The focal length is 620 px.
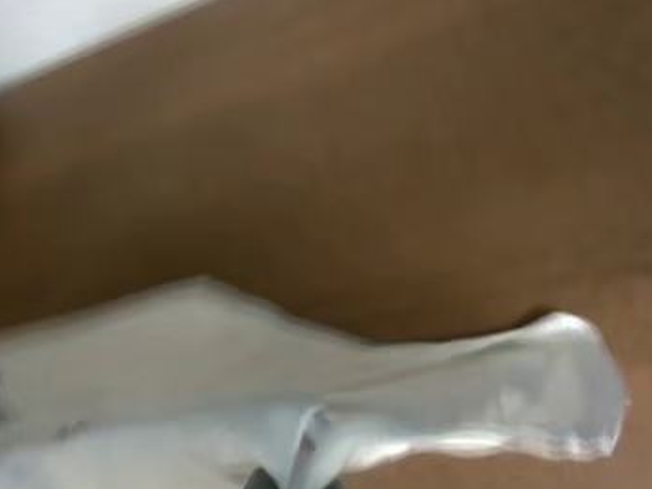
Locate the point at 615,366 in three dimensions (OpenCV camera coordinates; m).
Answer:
(0.205, 0.087, 0.444)

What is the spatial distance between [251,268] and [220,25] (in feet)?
0.94

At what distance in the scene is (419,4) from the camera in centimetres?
60.3

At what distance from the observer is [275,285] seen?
547 mm

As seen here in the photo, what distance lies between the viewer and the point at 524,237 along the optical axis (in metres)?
0.49

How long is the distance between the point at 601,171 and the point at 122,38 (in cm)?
53.4

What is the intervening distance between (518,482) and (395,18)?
1.406 feet

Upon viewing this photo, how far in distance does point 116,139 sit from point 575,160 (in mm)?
458

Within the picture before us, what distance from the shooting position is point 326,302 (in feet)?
1.73

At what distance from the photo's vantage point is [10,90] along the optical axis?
0.74 metres

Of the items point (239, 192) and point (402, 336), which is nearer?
point (402, 336)

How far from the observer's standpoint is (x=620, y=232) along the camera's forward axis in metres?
0.47

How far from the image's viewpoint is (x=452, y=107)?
555 millimetres

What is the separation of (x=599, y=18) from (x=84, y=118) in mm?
529

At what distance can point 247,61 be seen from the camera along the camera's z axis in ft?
2.11

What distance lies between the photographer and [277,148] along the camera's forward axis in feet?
1.96

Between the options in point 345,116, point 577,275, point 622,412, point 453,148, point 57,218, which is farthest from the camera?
point 57,218

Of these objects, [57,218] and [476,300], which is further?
[57,218]

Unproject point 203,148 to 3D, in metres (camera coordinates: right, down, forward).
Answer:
(-0.124, -0.097, 0.624)

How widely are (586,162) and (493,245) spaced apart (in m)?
0.10

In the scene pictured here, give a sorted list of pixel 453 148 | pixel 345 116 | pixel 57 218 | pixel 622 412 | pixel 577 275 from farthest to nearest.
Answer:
pixel 57 218, pixel 345 116, pixel 453 148, pixel 577 275, pixel 622 412

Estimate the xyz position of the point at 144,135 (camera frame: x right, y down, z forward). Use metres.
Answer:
(-0.194, -0.116, 0.653)

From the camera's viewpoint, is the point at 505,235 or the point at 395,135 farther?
the point at 395,135
